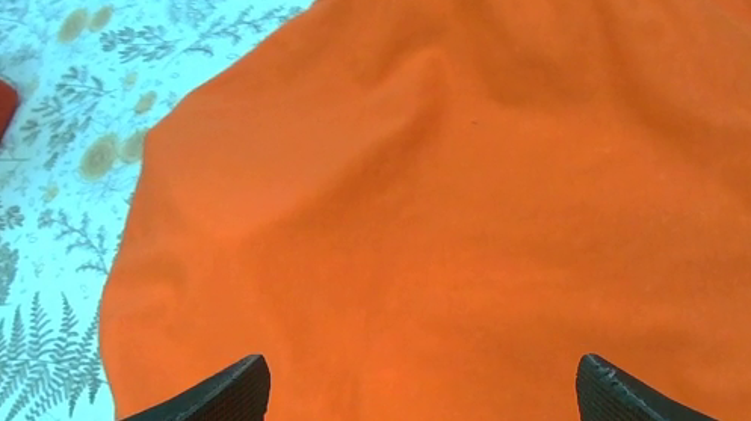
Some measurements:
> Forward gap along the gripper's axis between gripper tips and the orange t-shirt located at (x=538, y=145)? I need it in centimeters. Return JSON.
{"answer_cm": 15.5}
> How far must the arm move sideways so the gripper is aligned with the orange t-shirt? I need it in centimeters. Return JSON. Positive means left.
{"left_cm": -5.4}
